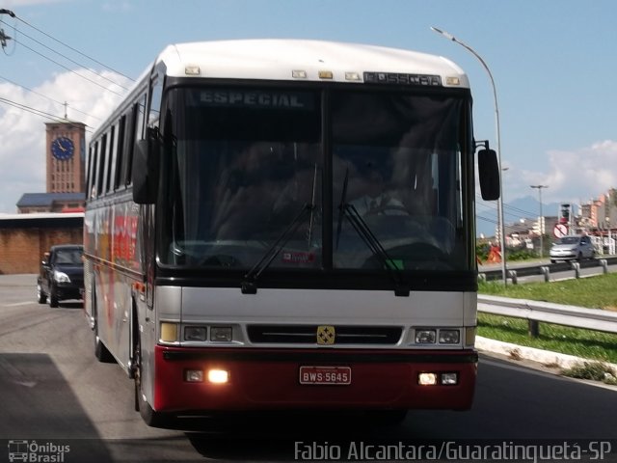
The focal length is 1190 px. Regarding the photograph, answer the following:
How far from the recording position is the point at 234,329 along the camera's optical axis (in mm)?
8414

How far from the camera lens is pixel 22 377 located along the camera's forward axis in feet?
44.7

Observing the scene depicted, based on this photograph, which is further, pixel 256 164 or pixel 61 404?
pixel 61 404

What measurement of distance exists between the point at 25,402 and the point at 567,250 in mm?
62380

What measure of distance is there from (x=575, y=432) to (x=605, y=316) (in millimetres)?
5723

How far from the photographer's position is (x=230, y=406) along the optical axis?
27.6 feet

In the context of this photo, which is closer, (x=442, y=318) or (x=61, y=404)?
(x=442, y=318)

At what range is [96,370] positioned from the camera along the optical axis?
47.2 ft

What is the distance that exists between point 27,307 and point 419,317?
74.8 feet

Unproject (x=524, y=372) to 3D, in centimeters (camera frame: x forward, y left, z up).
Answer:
(1500, -274, -179)

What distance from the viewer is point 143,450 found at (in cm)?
883

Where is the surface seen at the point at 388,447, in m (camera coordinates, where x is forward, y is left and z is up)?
(9.26, -0.62, -1.68)

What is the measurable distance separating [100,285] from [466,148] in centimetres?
689

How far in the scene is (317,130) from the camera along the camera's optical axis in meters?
8.73

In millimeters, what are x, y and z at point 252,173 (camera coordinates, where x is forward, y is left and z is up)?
(8656, 412, 426)

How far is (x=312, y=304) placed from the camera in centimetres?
848

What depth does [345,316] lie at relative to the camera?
8516mm

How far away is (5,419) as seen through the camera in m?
10.4

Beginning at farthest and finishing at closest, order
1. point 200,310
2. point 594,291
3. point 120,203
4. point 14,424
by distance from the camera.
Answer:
point 594,291, point 120,203, point 14,424, point 200,310

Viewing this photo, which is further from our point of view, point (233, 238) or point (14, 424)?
point (14, 424)

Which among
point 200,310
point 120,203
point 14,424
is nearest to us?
point 200,310

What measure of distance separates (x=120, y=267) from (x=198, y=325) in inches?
136

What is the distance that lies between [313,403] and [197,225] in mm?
1527
